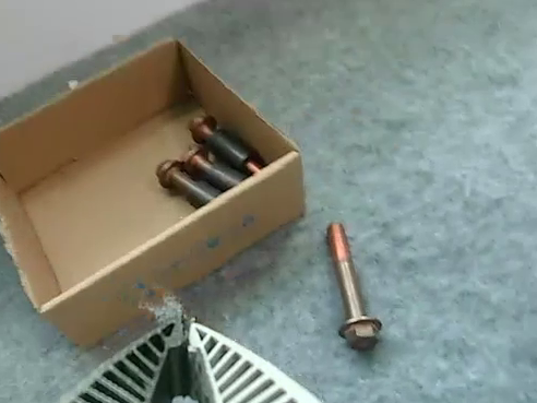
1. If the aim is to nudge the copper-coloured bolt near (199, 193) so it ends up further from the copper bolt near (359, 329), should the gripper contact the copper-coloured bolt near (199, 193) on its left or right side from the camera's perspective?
right
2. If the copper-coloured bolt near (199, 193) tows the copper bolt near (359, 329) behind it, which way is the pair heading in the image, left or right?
left
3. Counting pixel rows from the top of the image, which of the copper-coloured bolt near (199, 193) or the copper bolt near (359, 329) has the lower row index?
the copper-coloured bolt
